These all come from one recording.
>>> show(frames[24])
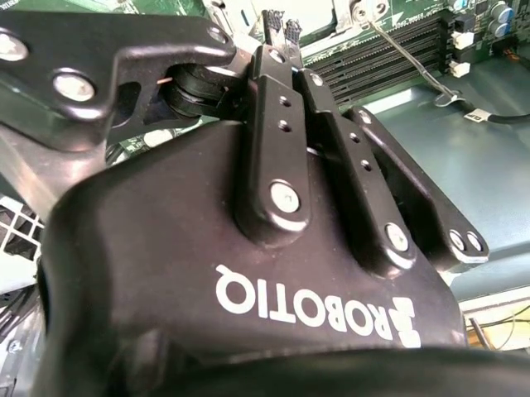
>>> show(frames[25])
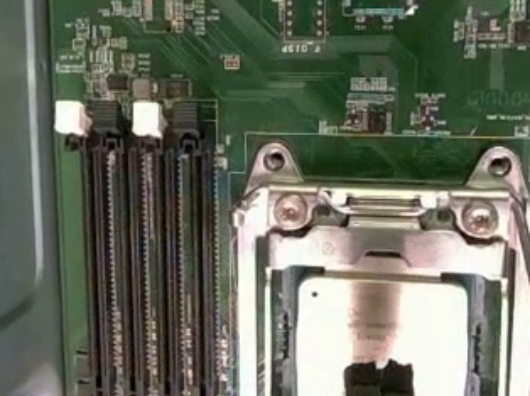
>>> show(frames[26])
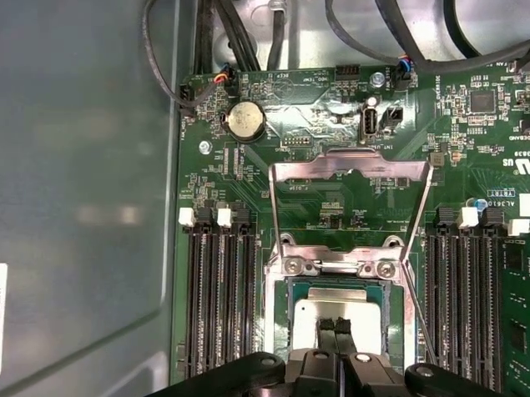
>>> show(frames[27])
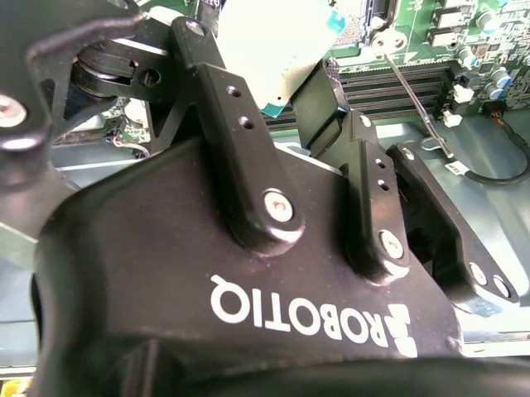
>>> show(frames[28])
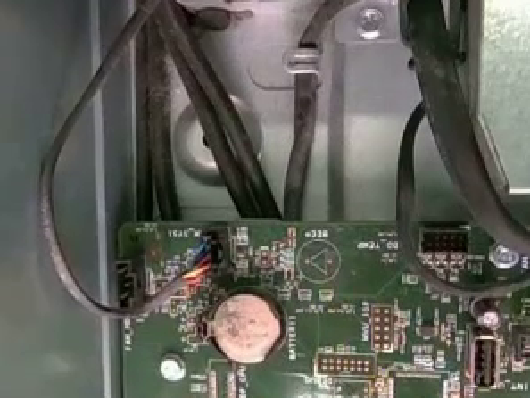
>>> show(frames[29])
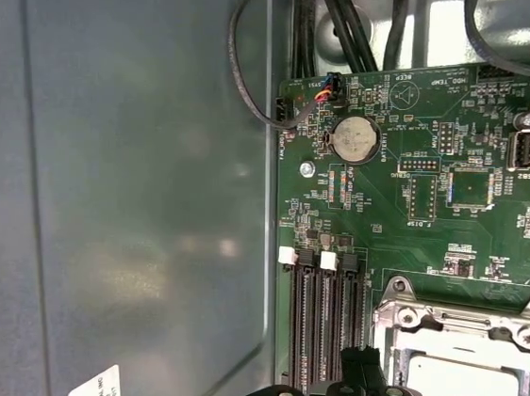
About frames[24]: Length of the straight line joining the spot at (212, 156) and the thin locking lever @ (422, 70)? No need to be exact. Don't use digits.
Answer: nineteen centimetres
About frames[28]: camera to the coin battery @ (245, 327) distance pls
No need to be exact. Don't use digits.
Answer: twenty centimetres
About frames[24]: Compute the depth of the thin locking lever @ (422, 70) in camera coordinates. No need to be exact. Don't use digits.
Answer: twenty-one centimetres
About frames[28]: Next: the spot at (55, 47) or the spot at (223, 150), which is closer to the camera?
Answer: the spot at (55, 47)
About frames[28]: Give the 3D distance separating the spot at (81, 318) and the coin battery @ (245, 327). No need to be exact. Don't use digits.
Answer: five centimetres
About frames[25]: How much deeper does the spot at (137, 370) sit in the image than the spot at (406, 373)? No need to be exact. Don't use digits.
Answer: four centimetres
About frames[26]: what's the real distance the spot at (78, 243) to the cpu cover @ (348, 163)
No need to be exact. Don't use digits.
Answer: ten centimetres
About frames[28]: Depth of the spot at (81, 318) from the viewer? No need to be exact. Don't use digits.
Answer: nineteen centimetres
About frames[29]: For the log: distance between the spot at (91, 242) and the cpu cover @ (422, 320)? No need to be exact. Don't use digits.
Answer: thirteen centimetres
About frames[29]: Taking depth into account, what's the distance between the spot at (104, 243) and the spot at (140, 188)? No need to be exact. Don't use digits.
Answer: two centimetres
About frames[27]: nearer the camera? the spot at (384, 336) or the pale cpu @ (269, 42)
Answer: the spot at (384, 336)
